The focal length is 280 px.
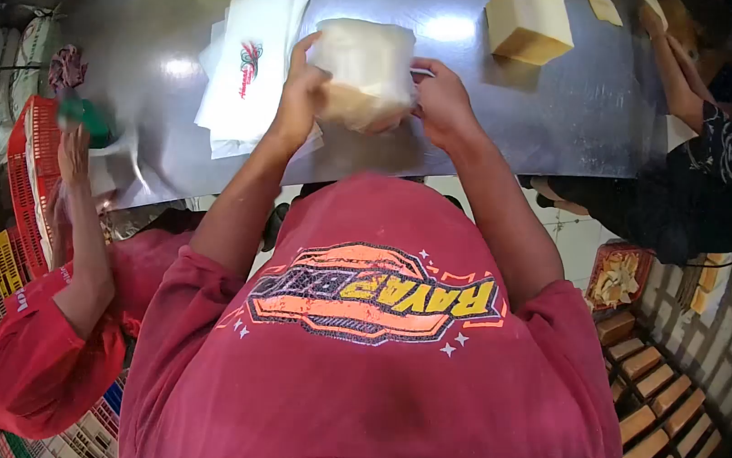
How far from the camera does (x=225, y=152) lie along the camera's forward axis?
45.4 cm

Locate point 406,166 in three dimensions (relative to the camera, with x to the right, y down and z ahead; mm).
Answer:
(73, -111, 488)

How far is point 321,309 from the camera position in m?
0.181

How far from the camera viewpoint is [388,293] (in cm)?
20.0

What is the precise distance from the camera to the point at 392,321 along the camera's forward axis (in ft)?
0.611

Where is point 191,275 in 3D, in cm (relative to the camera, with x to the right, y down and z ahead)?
(-18.7, 5.0, 25.6)

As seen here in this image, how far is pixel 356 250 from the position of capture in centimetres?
22.8

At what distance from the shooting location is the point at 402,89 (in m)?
0.310

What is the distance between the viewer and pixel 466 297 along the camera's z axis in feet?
0.665

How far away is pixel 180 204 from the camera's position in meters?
1.259

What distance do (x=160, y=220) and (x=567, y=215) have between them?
190.7 centimetres

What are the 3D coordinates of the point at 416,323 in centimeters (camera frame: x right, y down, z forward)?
(3.6, 6.6, 18.6)

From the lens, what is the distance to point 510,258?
10.48 inches
